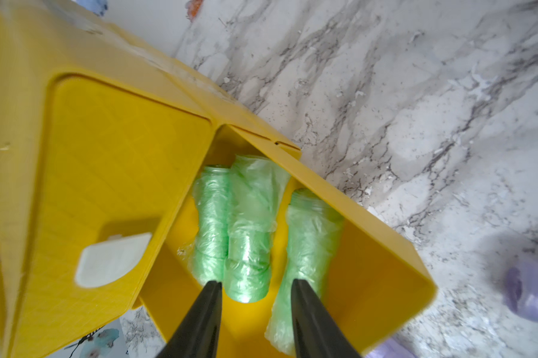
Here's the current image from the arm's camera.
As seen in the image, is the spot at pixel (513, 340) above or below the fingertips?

below

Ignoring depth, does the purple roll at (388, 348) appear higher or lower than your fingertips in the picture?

lower

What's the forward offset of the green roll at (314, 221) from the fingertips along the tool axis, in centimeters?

4.4 cm

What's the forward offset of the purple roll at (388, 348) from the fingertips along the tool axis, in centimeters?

3.6 cm

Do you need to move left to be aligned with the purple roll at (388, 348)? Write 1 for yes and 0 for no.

0

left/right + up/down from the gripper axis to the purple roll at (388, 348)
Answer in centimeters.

12.2 cm right; 11.9 cm down

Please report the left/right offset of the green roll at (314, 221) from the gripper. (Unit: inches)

1.6 in right

